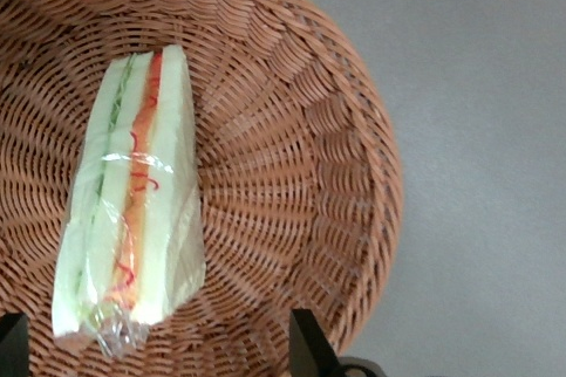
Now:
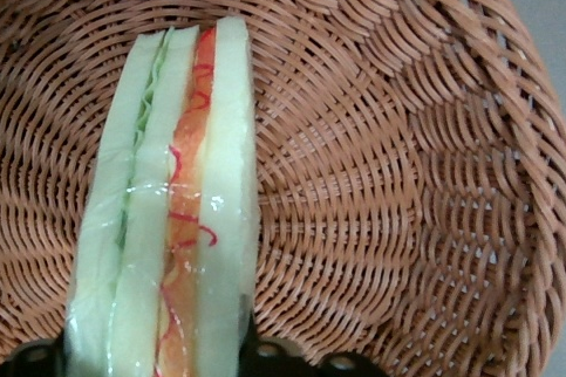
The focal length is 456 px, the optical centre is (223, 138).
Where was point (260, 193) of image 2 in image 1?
[200, 166]
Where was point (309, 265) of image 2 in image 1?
[237, 218]
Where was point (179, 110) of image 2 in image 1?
[138, 108]
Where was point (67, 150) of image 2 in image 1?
[62, 139]
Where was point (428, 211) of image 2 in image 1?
[321, 178]
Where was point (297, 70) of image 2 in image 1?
[223, 80]
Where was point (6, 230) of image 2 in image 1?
[16, 201]
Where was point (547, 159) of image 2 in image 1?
[379, 137]
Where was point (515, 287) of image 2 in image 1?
[366, 223]
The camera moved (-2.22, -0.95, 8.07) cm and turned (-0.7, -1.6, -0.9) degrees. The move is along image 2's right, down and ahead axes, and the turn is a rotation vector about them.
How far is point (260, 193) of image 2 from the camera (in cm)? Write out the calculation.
Same point in image 1: (200, 166)
Lens distortion: small
Without the rotation = (200, 166) rotated by (0.7, 1.6, 0.9) degrees = (212, 160)
Parallax in x = 212 - 260 = -48 px
Pixels from centre = 212 - 223 = -11 px
Depth = (focal length * move right - pixels from centre * move ahead) / parallax = (456 * (-2.22) - (-11) * 8.07) / (-48) = (-1012.32 - (-88.77)) / (-48) = -923.55 / (-48) = 19.2 cm
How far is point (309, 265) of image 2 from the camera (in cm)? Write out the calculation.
Same point in image 1: (237, 218)
Lens distortion: small
Without the rotation = (237, 218) rotated by (0.7, 1.6, 0.9) degrees = (249, 213)
Parallax in x = 249 - 309 = -60 px
Pixels from centre = 249 - 223 = 26 px
Depth = (focal length * move right - pixels from centre * move ahead) / parallax = (456 * (-2.22) - 26 * 8.07) / (-60) = (-1012.32 - 209.82) / (-60) = -1222.14 / (-60) = 20.4 cm
